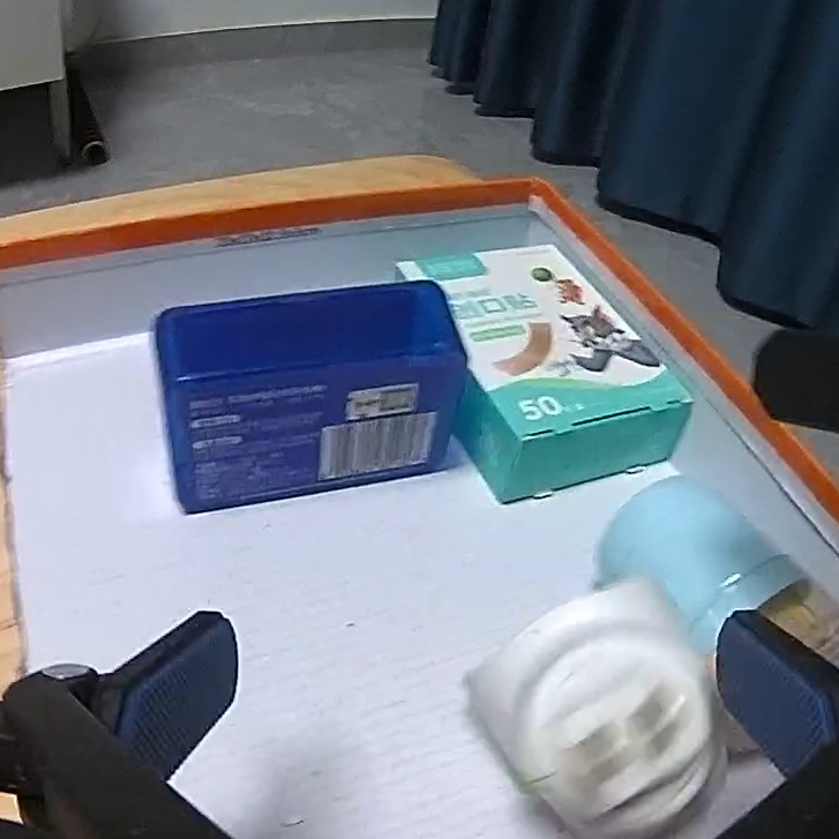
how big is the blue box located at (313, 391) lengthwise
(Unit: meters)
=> approximately 0.086 meters
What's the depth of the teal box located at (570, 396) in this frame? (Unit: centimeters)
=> approximately 27.3 centimeters
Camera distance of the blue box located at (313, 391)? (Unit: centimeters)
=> approximately 23.3 centimeters
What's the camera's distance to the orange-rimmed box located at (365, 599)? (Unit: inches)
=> approximately 9.5 inches
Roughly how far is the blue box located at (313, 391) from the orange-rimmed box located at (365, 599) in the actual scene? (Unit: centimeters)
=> approximately 6.1 centimeters
